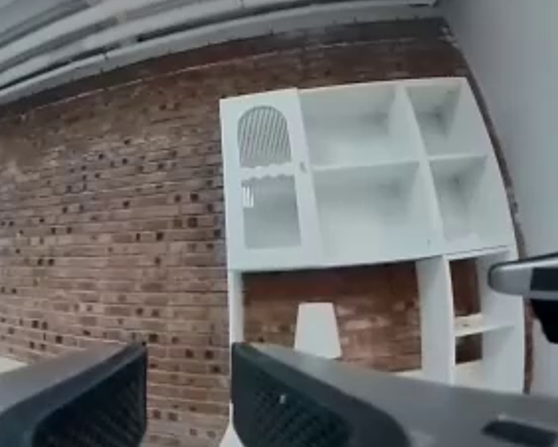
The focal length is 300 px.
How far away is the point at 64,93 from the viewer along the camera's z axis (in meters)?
1.527

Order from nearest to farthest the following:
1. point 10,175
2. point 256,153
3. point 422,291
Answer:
point 256,153, point 422,291, point 10,175

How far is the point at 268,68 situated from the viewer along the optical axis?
4.953 ft

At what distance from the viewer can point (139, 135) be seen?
4.726 feet

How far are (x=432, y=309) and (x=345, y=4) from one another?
148.6cm

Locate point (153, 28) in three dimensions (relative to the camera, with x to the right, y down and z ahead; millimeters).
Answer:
(-606, -1036, 1282)

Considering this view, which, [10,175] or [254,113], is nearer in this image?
[254,113]

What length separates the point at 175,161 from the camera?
4.617 ft

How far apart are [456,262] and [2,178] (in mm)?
2599

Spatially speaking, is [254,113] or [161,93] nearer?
[254,113]

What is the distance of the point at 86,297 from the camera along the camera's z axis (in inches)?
50.05

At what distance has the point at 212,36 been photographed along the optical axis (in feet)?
5.001

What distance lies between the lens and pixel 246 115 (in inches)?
42.92

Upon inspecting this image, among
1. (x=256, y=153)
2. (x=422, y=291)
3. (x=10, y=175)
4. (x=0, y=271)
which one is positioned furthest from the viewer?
(x=10, y=175)

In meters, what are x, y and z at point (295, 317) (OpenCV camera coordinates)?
(0.078, 0.391, 1.267)

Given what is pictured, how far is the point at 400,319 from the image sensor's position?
4.155ft

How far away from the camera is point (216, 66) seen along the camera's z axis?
1524mm

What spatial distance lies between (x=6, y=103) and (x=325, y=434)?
105.55 inches

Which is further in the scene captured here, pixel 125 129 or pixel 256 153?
pixel 125 129

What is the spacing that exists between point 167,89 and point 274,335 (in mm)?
1388

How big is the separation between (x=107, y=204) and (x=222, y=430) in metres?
1.220

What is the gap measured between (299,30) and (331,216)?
1.107 metres

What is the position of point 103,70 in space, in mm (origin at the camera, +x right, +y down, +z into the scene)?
(-1085, -1008, 1552)
